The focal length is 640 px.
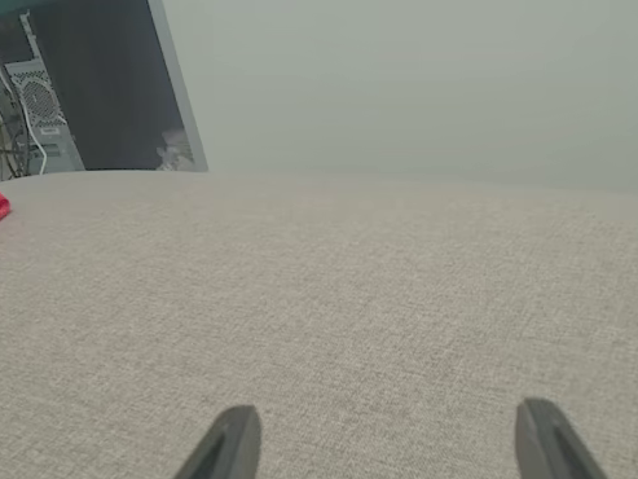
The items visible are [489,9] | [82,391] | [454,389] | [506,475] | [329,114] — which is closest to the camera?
[506,475]

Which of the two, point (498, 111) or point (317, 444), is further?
point (498, 111)

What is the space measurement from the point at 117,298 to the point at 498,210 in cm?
19.3

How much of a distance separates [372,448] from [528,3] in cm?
53.3

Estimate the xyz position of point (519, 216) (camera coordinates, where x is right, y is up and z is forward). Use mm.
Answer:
(102, 11, 321)

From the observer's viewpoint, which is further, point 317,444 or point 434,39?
point 434,39

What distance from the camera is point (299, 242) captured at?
1.057 feet

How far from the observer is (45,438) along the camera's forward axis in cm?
21.4

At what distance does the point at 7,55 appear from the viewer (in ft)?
4.22

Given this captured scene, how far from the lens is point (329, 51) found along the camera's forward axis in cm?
73.9

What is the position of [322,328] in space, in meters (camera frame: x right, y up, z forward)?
(0.002, -0.034, 0.241)

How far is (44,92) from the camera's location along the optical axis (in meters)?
1.31

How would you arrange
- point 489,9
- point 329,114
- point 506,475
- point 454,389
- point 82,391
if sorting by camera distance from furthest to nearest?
point 329,114 → point 489,9 → point 82,391 → point 454,389 → point 506,475

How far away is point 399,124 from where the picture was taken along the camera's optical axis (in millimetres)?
731

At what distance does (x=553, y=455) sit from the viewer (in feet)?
0.27

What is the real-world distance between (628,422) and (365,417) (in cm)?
7.6

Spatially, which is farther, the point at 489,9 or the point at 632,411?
the point at 489,9

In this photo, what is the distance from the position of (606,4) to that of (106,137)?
1.07 m

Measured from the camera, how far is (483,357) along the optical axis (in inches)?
8.11

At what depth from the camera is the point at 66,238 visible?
1.295 ft

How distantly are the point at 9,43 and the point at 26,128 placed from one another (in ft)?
0.51

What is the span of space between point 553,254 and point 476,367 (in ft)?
0.29

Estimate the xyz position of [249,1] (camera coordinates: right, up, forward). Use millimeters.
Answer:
(-77, 268, 770)
